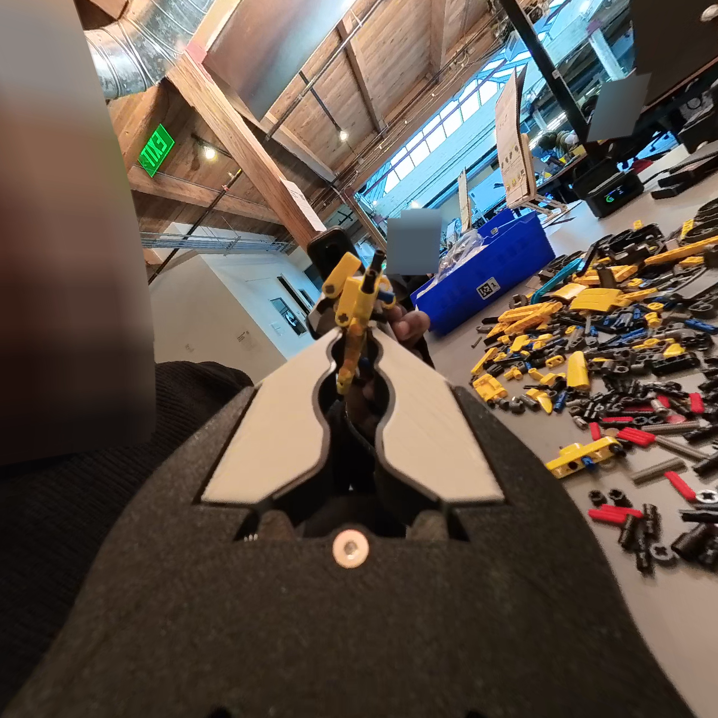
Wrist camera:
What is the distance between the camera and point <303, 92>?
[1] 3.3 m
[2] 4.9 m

[1]

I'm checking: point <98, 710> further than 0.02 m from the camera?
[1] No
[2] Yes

[2]

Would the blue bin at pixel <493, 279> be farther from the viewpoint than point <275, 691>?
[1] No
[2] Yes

[2]

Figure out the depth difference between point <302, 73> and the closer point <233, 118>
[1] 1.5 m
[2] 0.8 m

[1]

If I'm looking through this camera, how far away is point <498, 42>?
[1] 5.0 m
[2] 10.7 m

[1]

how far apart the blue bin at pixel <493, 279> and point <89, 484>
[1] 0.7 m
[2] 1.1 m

[1]

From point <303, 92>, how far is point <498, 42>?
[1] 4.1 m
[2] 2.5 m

[1]

